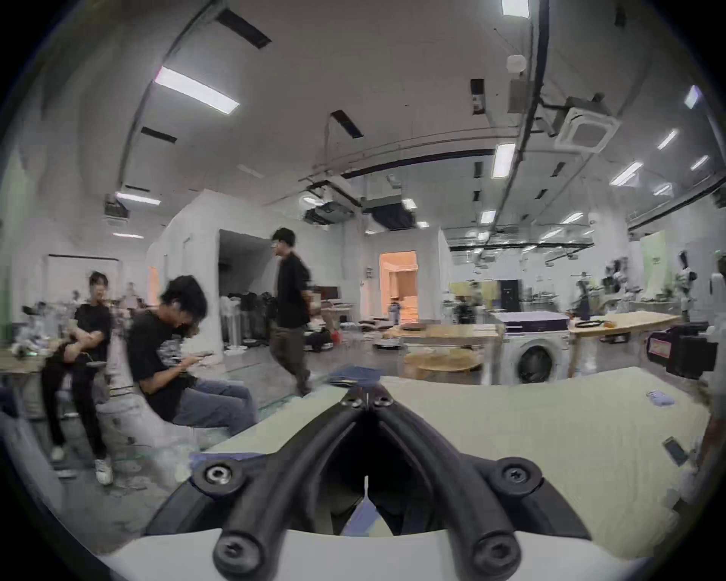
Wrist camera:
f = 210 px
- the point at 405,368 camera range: 195 centimetres
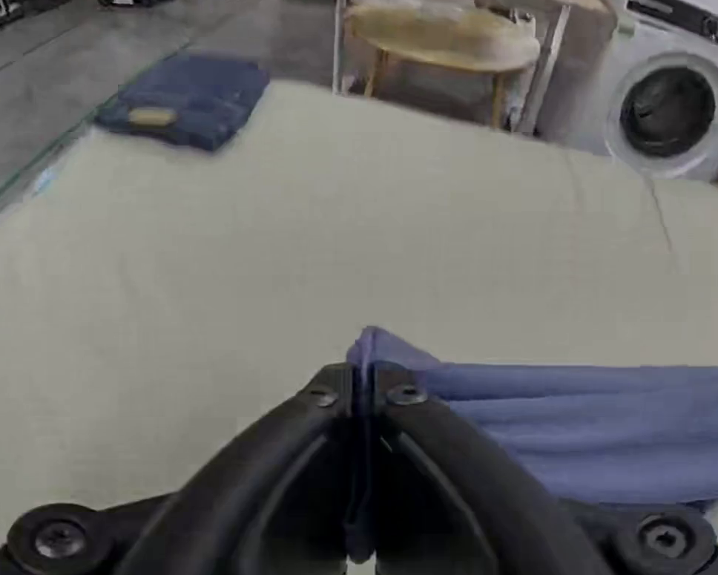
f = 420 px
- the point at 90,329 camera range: 41 centimetres
